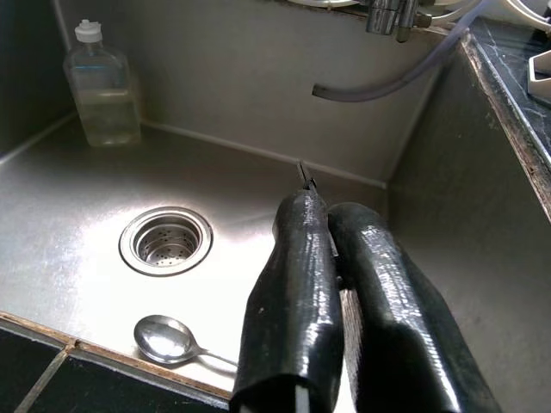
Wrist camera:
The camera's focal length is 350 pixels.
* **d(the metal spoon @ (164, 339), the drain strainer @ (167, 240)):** 5.4in.
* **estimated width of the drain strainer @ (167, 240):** 4.1in.
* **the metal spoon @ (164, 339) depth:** 12.4in.
